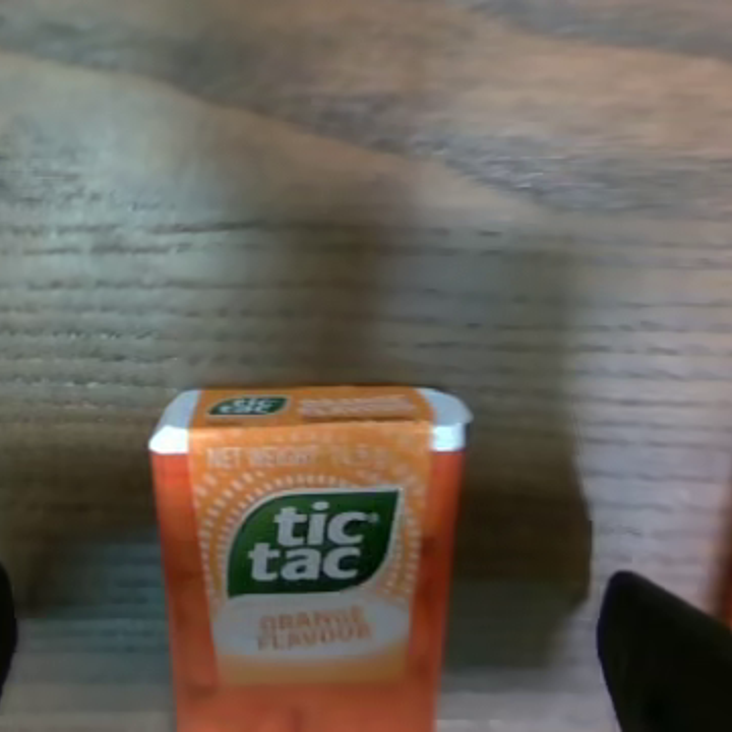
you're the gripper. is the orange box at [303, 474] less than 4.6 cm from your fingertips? Yes.
